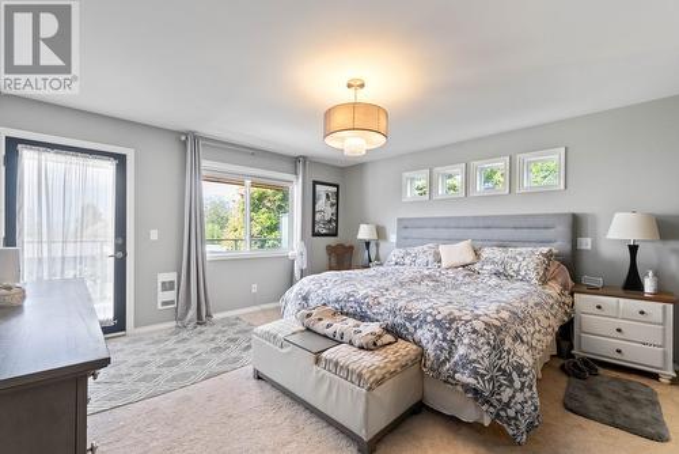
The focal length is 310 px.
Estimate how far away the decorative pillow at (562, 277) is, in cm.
316.2
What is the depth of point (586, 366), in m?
2.80
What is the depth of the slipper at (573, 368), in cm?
277.0
